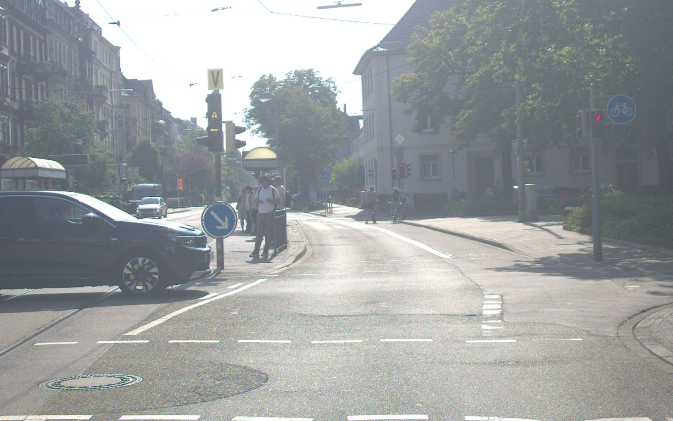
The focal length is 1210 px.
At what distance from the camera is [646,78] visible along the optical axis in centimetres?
2994

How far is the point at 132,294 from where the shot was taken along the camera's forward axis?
56.2 feet

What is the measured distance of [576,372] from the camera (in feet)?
32.2

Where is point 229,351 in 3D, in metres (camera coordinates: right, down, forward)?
(-0.99, 1.30, 11.24)

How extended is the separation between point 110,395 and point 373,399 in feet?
6.32

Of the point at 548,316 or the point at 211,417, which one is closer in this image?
the point at 211,417

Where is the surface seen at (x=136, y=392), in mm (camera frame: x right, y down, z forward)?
(-1483, 1337, 8963)

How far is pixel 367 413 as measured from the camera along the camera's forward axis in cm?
811

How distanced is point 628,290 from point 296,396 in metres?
9.29

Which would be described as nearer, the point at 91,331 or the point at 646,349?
the point at 646,349

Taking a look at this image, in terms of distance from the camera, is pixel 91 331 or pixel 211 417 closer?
pixel 211 417

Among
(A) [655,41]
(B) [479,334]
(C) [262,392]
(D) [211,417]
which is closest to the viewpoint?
(D) [211,417]

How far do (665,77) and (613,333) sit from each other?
18.2 meters

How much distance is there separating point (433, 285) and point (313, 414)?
1084cm

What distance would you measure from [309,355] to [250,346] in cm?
84

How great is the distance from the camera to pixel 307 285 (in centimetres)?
1927

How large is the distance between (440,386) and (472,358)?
171 centimetres

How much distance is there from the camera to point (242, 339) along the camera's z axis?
475 inches

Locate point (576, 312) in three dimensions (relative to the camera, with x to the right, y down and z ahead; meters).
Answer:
(2.76, 1.17, 13.93)

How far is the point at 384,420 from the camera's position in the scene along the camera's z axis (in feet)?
25.7

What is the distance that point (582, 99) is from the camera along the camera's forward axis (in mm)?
29843

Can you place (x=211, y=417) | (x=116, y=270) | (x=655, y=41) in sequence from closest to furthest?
(x=211, y=417) → (x=116, y=270) → (x=655, y=41)

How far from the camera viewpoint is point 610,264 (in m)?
23.6
